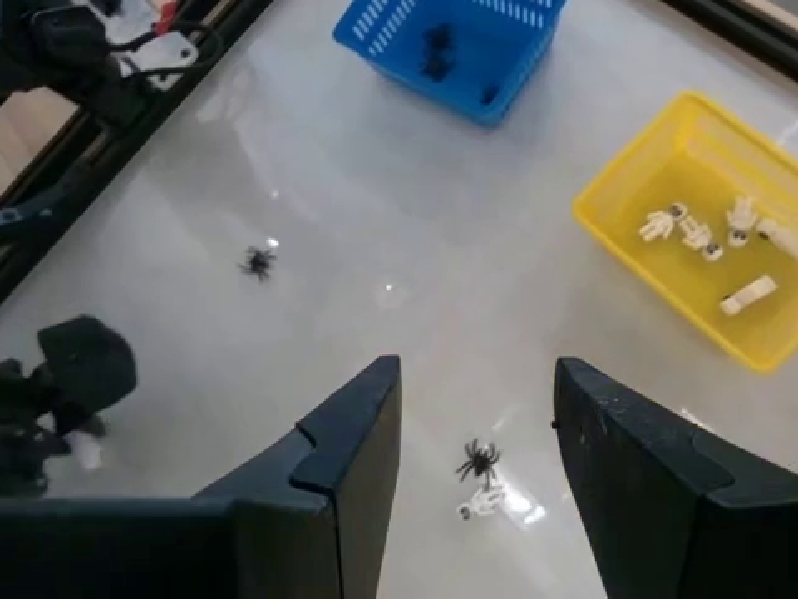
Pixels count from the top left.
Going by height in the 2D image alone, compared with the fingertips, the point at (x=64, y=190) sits higher.
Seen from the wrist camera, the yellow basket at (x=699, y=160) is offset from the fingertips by 174 millimetres right.
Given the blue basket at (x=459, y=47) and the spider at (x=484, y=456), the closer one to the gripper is the spider.
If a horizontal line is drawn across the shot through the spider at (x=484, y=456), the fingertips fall above it.
